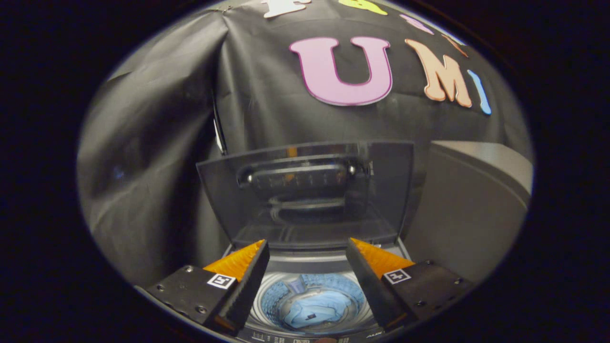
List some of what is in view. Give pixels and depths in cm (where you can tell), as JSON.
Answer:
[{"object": "washing machine", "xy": [310, 262], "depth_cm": 25.1}, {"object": "lid", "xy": [305, 190], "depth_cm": 23.0}, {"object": "grey cabinet", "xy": [467, 205]}]

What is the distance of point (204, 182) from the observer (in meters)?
0.237

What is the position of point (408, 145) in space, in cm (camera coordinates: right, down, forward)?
(14.6, -5.5, 19.3)

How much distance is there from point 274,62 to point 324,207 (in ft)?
1.605

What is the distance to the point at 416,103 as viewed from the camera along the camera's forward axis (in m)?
0.352

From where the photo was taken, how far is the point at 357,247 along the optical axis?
12.0 centimetres

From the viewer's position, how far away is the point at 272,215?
258 millimetres

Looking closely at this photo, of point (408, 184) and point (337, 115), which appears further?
point (337, 115)

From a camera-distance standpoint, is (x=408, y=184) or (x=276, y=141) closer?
(x=408, y=184)

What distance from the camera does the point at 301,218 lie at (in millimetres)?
259

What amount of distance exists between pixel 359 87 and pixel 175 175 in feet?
1.834

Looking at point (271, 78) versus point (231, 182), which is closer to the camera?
point (231, 182)

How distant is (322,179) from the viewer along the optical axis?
0.219 metres

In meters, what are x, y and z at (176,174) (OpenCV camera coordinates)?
(-0.319, -0.009, 0.274)

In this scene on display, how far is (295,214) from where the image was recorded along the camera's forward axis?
0.255 meters

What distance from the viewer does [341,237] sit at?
270mm

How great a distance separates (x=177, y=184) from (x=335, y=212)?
36.4 cm

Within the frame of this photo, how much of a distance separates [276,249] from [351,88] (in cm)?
51.3
